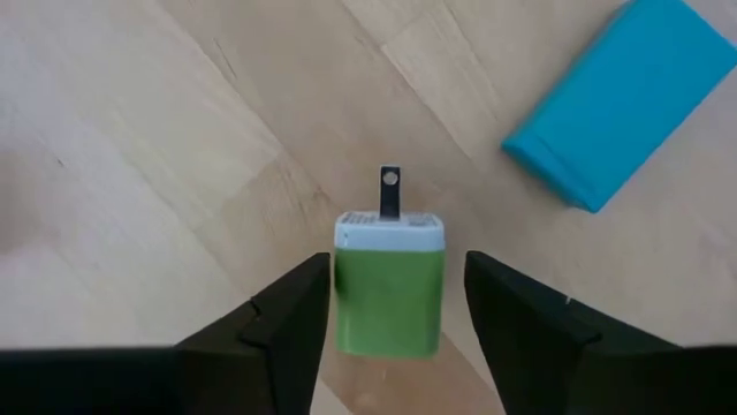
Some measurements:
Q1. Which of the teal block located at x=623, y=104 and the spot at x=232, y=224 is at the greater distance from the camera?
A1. the spot at x=232, y=224

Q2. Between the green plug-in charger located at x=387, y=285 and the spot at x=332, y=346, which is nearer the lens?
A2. the green plug-in charger located at x=387, y=285

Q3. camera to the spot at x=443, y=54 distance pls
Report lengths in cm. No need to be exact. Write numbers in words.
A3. thirteen centimetres

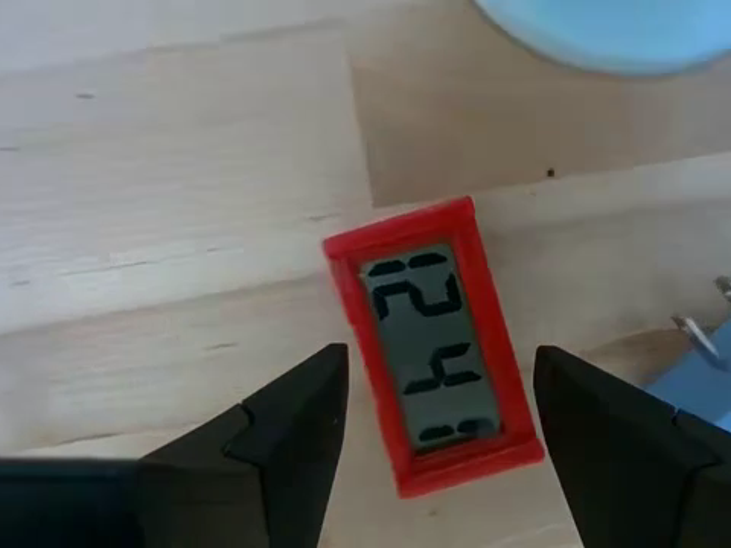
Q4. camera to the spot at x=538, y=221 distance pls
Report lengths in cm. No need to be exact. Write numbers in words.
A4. twelve centimetres

